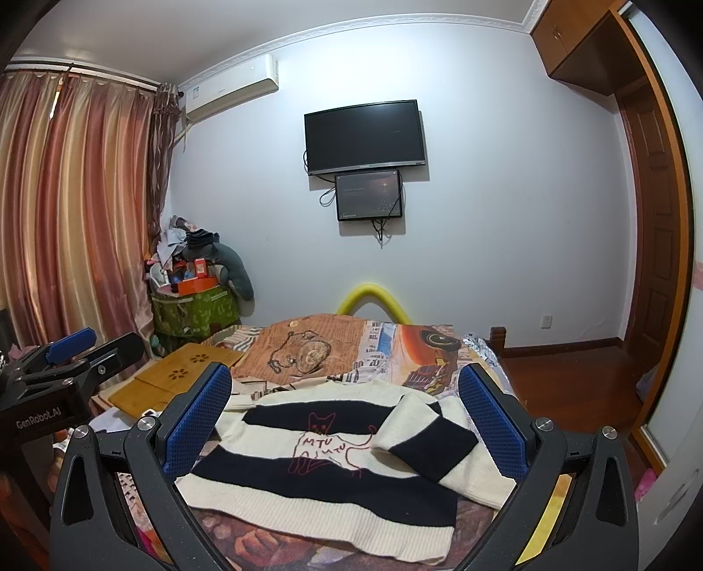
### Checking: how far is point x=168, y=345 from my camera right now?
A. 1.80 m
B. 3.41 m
A

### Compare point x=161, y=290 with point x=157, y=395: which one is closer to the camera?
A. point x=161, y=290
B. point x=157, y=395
B

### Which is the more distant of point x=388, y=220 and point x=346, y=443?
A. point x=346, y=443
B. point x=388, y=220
B

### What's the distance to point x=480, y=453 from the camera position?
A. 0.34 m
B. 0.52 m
A

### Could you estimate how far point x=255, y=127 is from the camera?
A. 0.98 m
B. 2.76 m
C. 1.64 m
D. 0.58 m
C

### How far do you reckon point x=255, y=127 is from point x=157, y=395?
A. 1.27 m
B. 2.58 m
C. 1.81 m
C

